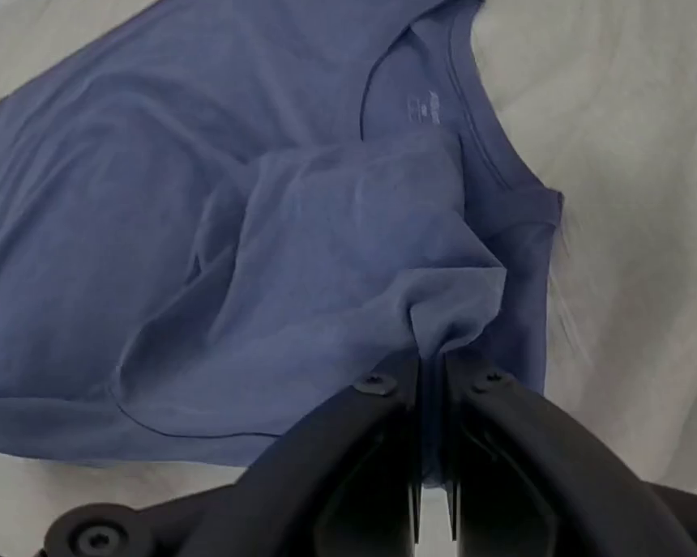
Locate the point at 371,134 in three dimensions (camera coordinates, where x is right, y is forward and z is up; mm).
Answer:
(12, 248, 79)

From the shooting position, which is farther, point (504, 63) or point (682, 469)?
point (504, 63)

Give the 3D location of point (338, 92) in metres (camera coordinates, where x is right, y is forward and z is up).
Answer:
(-0.009, 0.268, 0.113)

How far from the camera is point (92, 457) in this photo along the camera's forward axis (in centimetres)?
24.9

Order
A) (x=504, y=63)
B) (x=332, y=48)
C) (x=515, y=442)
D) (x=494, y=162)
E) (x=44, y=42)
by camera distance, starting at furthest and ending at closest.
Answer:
(x=44, y=42) → (x=332, y=48) → (x=504, y=63) → (x=494, y=162) → (x=515, y=442)

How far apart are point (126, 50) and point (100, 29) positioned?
151mm

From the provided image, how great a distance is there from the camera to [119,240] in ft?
1.009

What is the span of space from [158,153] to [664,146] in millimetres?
328

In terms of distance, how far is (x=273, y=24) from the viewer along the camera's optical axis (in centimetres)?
31.6

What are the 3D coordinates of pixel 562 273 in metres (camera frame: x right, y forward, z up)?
(0.091, 0.185, -0.001)

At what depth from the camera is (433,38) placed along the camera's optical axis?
0.822ft

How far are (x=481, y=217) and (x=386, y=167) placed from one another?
50 mm

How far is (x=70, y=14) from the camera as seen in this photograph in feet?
1.934

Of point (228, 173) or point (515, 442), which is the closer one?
point (515, 442)

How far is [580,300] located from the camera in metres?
0.178

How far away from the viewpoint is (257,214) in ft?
0.769

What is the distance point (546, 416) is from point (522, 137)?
176mm

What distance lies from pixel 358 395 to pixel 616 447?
124 millimetres

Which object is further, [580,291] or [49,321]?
[49,321]

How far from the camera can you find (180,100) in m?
0.327

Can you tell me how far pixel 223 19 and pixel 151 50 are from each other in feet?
0.284

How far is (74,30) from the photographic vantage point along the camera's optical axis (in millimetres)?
533

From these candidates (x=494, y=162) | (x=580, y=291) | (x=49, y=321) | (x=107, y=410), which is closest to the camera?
(x=580, y=291)
